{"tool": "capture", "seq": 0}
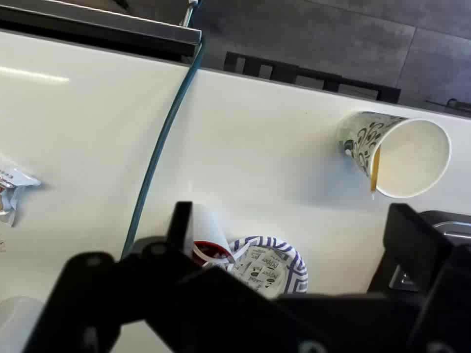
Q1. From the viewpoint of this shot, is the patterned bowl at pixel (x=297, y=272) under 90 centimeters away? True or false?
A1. true

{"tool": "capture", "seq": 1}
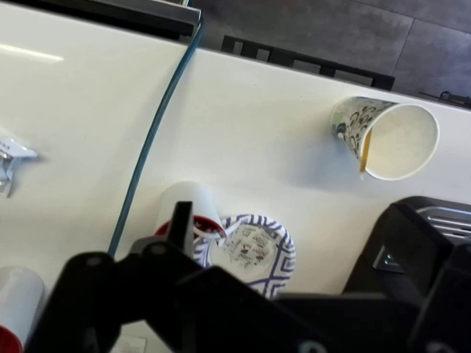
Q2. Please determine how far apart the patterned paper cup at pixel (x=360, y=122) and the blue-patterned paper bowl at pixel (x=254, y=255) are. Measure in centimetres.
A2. 24.9

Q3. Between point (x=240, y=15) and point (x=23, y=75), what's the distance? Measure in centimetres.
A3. 98.0

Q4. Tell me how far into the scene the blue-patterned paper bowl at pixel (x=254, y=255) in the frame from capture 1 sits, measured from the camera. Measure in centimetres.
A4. 53.5

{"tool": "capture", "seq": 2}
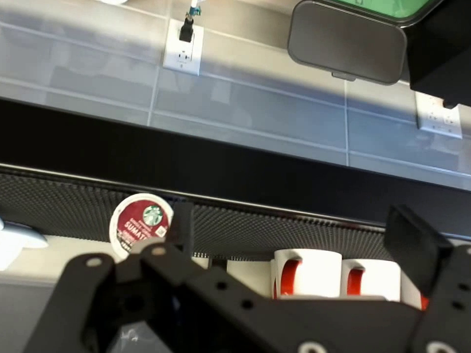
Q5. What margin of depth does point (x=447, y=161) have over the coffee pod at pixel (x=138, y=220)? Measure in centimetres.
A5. 58.9

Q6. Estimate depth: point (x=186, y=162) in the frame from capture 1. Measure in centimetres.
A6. 47.5

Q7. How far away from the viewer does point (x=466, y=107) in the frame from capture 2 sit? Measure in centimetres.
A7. 90.5

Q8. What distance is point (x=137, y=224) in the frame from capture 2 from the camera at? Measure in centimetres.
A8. 25.3

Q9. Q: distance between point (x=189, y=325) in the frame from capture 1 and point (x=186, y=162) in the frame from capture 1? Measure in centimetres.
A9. 38.6

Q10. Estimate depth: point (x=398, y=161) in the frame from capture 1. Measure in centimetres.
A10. 41.7

